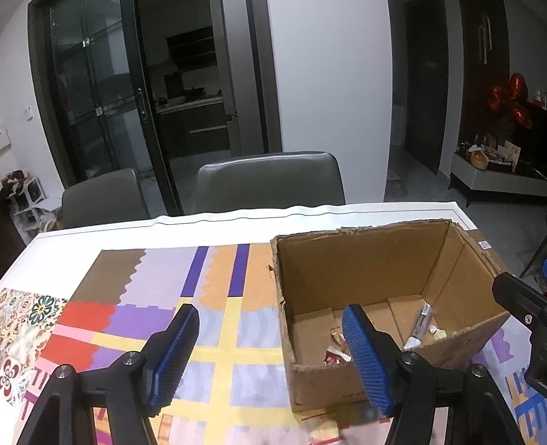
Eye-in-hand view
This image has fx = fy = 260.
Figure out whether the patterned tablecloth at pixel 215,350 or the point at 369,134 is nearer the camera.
patterned tablecloth at pixel 215,350
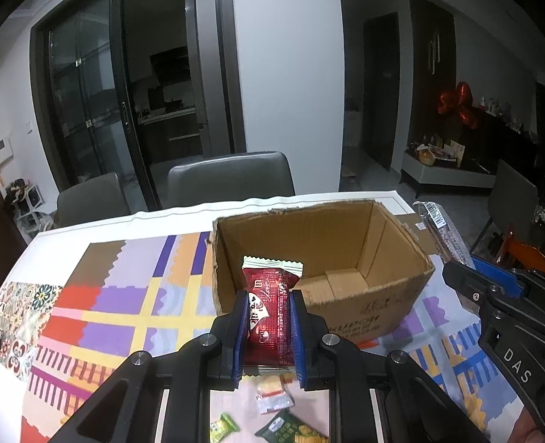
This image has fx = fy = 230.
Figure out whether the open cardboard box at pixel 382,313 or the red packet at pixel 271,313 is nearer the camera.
red packet
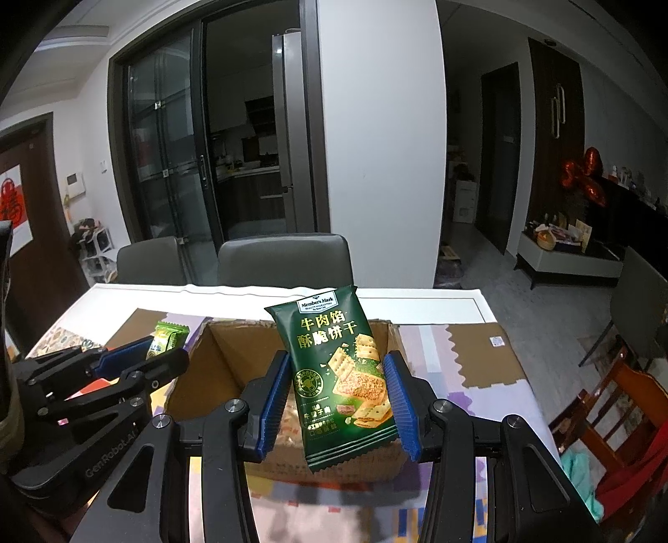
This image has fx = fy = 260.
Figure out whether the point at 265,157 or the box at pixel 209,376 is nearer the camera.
box at pixel 209,376
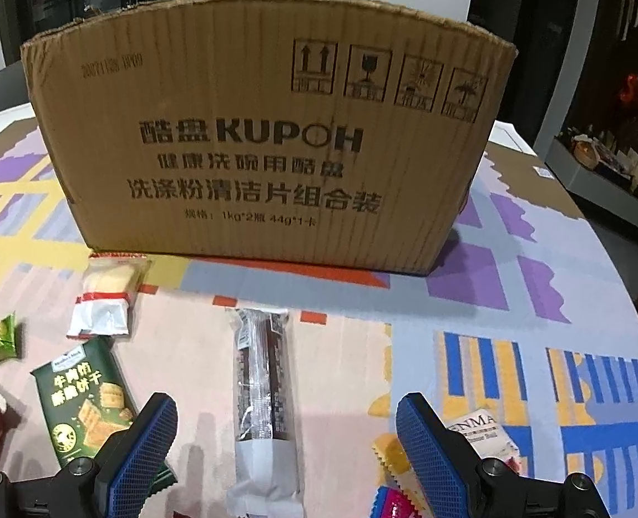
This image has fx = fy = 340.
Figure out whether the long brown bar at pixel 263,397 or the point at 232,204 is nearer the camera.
long brown bar at pixel 263,397
